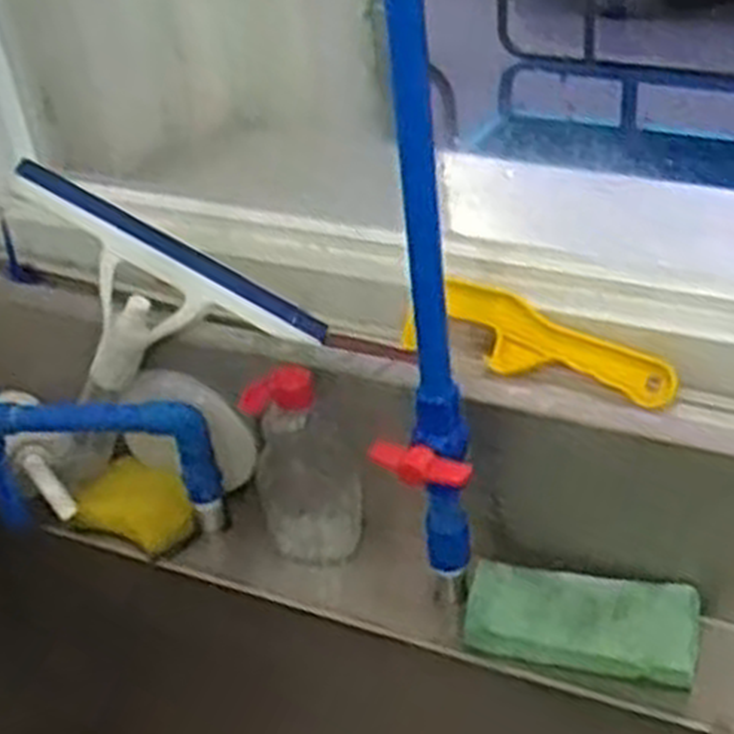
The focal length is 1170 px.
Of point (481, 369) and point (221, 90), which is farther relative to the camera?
point (221, 90)

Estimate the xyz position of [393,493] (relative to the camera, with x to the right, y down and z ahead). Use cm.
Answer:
(2.0, 9.3, 85.8)

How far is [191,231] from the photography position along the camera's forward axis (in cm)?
87.6

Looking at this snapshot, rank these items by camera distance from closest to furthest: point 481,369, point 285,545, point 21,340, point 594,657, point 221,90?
point 594,657 → point 481,369 → point 285,545 → point 21,340 → point 221,90

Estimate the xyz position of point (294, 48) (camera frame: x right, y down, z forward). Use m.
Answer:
(-0.077, -0.340, 1.257)

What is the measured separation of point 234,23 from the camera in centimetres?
123.7

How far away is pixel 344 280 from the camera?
884mm

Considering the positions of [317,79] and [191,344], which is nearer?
[191,344]

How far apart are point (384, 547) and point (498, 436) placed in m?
0.147

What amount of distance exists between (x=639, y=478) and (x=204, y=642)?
591 mm

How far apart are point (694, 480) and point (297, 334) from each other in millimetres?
310

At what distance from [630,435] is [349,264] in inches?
10.50

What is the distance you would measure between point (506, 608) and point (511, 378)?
6.14 inches

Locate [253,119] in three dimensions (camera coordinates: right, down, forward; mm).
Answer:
(-118, -260, 1245)

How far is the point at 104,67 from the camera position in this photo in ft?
3.796

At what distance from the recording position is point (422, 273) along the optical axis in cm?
68.1

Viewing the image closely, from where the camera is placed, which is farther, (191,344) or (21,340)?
(21,340)

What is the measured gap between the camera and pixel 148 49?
46.80 inches

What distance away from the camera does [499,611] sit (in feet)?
2.544

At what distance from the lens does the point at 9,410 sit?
35.30 inches

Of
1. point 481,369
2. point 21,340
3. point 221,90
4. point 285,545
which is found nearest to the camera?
point 481,369

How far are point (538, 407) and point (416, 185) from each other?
7.47 inches

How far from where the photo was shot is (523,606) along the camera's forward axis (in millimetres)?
774
